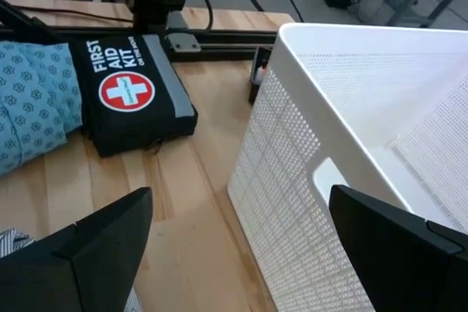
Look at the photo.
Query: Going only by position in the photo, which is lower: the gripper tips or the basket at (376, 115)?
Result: the gripper tips
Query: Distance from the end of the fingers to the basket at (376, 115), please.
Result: 35.9cm
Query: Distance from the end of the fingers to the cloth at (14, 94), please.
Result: 27.2cm
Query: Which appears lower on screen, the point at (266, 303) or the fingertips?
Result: the point at (266, 303)
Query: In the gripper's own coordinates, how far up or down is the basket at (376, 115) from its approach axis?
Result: down: 3.2cm
